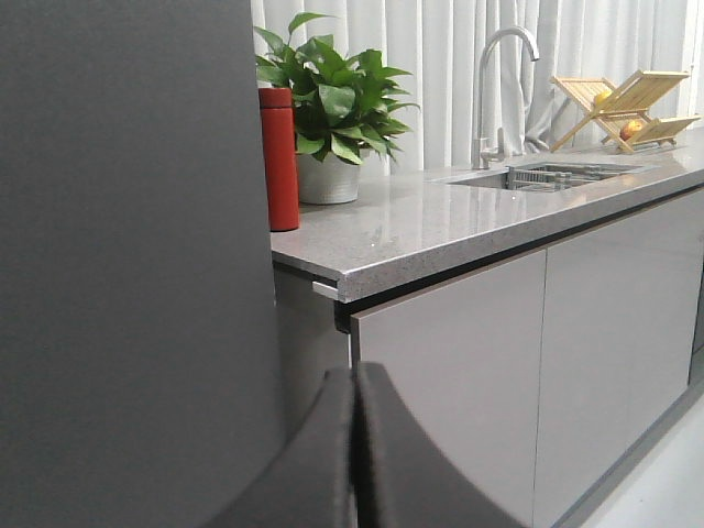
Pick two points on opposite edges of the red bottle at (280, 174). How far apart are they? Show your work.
Actual span ≈ 23.0 cm
Endpoints: (274, 88), (285, 229)
Apparent span = √((285 − 274)² + (229 − 88)²) = 141 px
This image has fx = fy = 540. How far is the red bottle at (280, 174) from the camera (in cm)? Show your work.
Distance from the camera = focal length × actual span / apparent span = 540 × 23.0 / 141 = 88.1 cm
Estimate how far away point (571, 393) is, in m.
1.17
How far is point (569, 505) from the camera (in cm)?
126.5
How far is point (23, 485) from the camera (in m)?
0.47
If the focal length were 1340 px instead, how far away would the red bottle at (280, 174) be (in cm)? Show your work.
Distance from the camera = focal length × actual span / apparent span = 1340 × 23.0 / 141 = 218.6 cm
